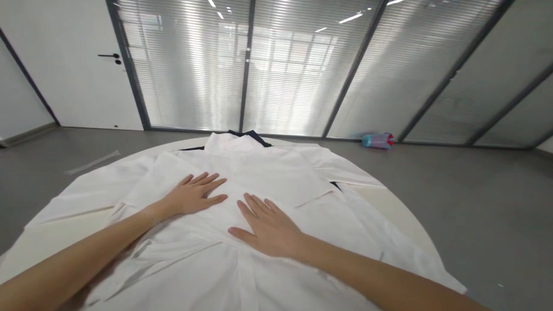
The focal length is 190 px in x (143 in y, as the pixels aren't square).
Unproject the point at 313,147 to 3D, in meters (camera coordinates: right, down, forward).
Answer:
(0.129, -0.038, 0.706)

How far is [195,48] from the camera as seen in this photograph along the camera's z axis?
2955 millimetres

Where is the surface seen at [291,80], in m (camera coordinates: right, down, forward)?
(0.443, -3.130, 5.949)

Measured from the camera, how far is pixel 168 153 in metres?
0.556

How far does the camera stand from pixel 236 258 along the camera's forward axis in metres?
0.323

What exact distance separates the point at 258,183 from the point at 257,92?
440.9 cm

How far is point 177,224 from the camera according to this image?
0.364 meters

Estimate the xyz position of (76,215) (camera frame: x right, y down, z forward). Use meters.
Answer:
(-0.384, 0.152, 0.343)

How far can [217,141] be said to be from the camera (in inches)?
24.30

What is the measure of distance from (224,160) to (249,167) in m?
0.085

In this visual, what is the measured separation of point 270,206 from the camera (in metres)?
0.428

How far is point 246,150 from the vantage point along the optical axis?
629 millimetres

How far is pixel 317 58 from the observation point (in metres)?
5.679

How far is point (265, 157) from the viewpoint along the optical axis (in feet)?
2.020

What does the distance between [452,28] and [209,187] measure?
3119 mm
